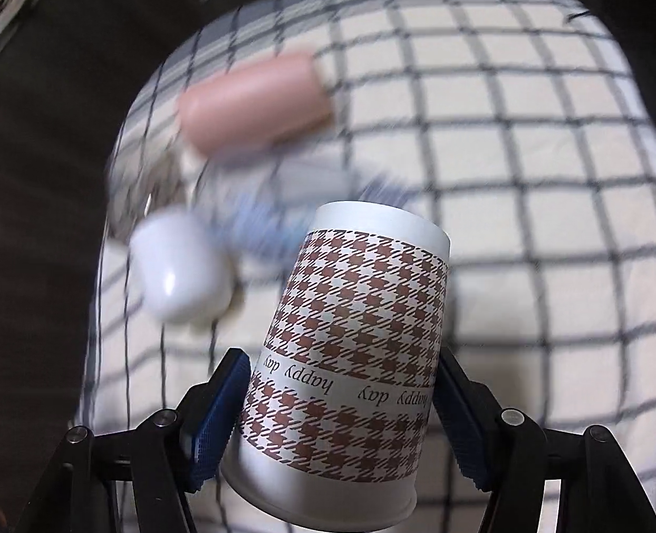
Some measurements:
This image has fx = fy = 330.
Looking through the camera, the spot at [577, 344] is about 15.0 cm away.
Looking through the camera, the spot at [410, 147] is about 21.2 cm away.
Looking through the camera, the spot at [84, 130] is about 61.8 cm away.
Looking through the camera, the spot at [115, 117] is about 72.3 cm away.
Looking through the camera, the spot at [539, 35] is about 18.8 cm away.
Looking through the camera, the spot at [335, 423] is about 7.4 cm away.
